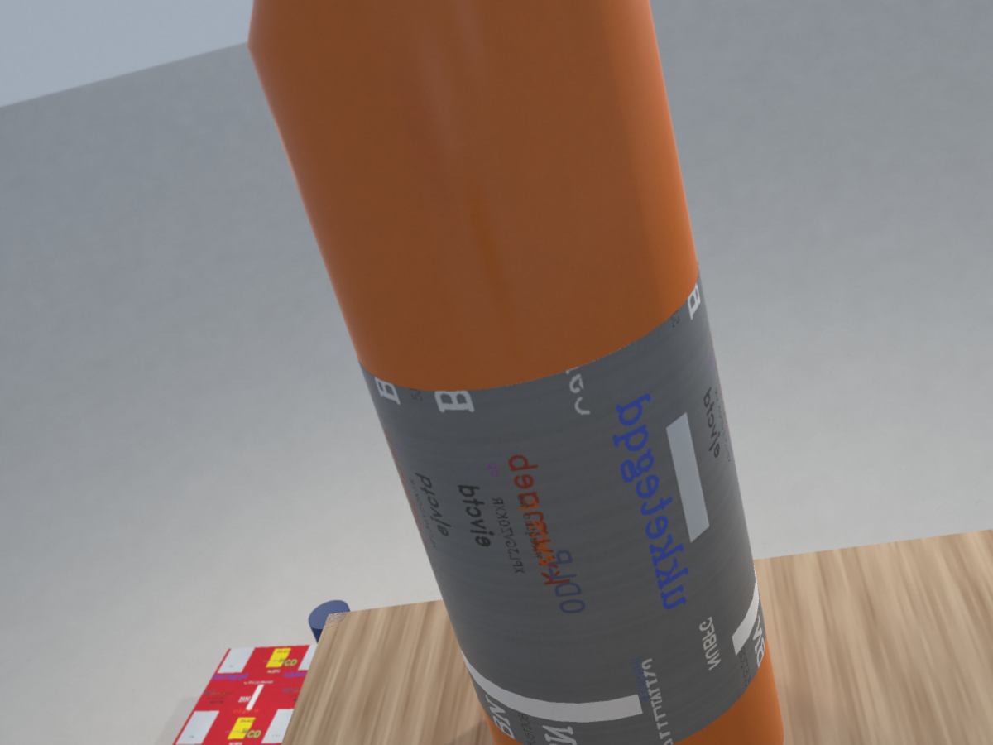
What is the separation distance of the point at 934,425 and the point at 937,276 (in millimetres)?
312

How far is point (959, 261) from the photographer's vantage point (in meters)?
1.268

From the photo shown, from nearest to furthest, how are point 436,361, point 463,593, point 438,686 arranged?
point 436,361
point 463,593
point 438,686

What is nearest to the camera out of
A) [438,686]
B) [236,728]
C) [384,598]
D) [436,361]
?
[436,361]

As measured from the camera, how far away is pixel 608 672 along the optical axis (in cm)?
27.3

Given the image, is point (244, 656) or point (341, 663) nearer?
point (341, 663)

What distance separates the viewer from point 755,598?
11.78 inches

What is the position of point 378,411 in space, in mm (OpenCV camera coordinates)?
(-29, 10, 269)

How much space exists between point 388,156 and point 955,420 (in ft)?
2.974

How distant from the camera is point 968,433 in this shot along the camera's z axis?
38.50 inches

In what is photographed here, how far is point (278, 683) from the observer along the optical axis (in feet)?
2.726

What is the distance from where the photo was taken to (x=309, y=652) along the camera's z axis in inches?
33.61

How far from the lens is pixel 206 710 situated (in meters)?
0.824

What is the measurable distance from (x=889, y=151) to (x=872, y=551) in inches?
54.22

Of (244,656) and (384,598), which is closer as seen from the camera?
(244,656)

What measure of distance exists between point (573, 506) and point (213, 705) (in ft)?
2.170

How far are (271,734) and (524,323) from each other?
64.0 centimetres

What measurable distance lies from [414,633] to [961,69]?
1.798 m

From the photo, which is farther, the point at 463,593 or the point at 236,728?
the point at 236,728

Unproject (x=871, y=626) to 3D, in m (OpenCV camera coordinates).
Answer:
(0.124, 0.084, 0.359)

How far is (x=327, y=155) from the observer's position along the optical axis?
0.730 feet

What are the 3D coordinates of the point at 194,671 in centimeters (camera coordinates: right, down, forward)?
(-26.7, 26.4, 96.1)

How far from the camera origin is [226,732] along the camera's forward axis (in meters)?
0.798
